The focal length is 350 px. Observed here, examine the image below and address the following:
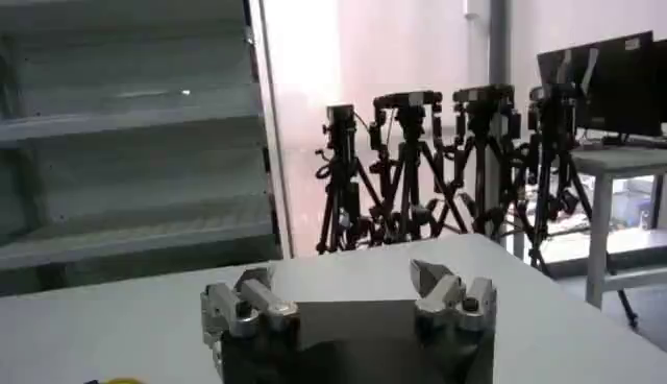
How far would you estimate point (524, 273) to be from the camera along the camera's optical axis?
0.504 m

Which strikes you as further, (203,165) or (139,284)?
(203,165)

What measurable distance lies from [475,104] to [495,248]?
80.2 cm

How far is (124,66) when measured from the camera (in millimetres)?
1283

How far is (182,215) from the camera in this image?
1.235m

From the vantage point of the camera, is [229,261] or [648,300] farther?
[648,300]

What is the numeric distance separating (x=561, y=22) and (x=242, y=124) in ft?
5.187

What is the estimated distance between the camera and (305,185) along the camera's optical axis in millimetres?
1508

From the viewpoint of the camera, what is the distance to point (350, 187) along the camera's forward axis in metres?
1.104

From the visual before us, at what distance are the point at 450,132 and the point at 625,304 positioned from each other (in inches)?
42.46

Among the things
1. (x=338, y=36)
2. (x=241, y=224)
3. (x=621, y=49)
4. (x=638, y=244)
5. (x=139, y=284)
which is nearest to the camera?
(x=139, y=284)

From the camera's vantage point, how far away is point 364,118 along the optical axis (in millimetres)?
1619

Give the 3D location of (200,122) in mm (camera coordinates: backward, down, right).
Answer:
(-1322, -292, -527)

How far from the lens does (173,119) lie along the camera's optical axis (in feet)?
3.215

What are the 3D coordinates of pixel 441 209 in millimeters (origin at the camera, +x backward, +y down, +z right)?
(-1468, 44, 440)

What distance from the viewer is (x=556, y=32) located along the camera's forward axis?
165.3 cm

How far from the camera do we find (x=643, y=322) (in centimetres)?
149.9

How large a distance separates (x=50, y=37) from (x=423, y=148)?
1.402 m

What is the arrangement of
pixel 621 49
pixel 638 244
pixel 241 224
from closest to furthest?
pixel 241 224 < pixel 621 49 < pixel 638 244

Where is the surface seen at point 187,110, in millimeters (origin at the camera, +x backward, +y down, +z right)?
(-976, -251, -428)

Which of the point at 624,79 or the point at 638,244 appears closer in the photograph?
the point at 624,79

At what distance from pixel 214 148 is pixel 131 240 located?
1.528 feet

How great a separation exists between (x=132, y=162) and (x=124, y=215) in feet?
0.676
